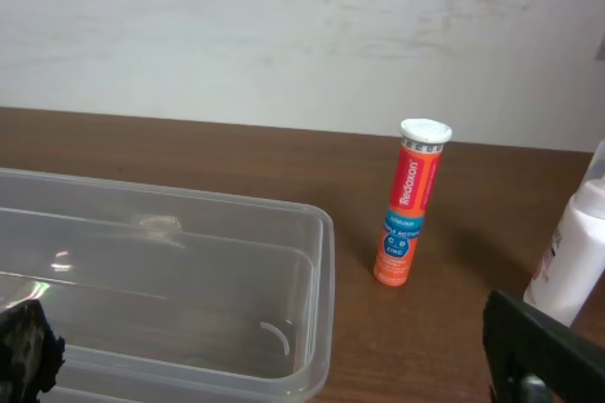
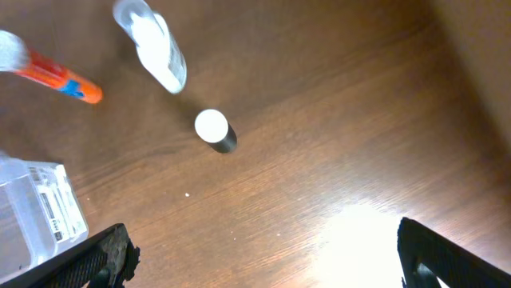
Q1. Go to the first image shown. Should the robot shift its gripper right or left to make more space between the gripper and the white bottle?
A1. left

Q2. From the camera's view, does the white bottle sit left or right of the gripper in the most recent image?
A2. left

